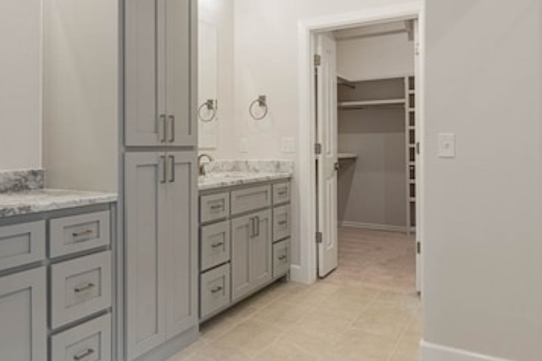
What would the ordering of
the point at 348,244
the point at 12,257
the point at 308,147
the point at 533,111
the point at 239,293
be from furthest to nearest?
the point at 348,244 > the point at 308,147 > the point at 239,293 > the point at 533,111 > the point at 12,257

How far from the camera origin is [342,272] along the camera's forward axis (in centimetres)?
441

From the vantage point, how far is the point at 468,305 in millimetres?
2556

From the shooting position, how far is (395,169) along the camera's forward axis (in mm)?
6483

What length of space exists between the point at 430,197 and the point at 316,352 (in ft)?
3.42

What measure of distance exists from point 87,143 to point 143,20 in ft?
2.22

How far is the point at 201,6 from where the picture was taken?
375cm

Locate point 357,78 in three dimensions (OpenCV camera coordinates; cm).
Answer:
(111, -135, 639)

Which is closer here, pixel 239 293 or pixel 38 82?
pixel 38 82

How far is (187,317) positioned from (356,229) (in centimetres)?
410

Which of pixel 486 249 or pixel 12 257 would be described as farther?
pixel 486 249

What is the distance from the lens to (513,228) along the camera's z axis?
2.44 m

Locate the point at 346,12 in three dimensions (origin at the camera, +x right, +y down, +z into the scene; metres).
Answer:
(0.58, -1.31, 3.77)

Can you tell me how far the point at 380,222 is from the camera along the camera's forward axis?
259 inches

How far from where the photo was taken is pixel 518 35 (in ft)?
7.73

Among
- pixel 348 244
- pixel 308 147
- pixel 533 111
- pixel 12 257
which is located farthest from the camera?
pixel 348 244

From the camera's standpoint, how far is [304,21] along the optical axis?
391cm

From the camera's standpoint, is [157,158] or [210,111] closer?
[157,158]

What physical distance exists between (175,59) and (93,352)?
1516mm

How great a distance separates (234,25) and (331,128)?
4.12ft

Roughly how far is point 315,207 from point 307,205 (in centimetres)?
10

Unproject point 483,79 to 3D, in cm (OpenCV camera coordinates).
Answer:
(102, -50, 244)

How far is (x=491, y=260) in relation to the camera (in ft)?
8.16
